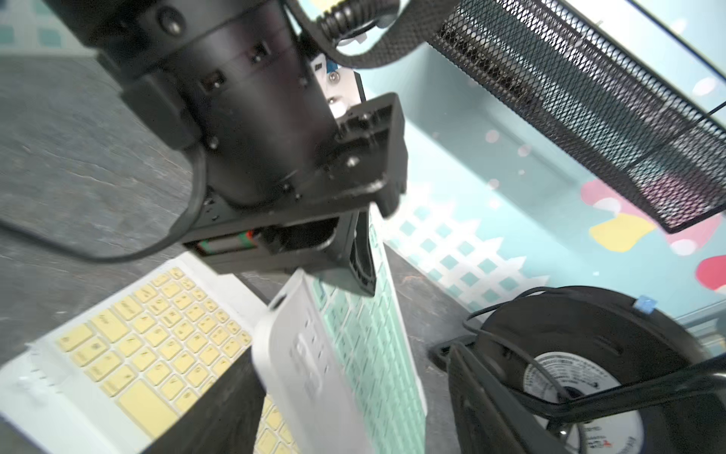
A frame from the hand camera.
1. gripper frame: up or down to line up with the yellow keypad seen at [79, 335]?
It's down.
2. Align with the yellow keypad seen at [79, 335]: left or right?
My answer: left.
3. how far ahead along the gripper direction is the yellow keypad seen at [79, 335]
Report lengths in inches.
That'd be 3.6 inches.
